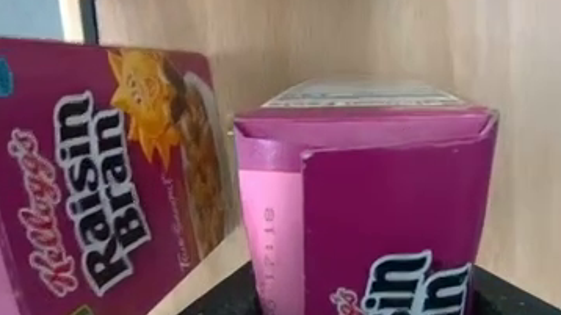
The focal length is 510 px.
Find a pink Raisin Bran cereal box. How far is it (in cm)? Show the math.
Position in the image: (365, 154)
Edges: (256, 273), (469, 273)
Size in pixels = 469 - 256 = 213 px
Real size ~ 3.4 cm
Depth = focal length * real size / size in pixels = 510 * 3.4 / 213 = 8.1 cm
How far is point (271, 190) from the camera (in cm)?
7.8
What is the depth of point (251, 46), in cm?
19.9
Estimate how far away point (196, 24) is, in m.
0.20
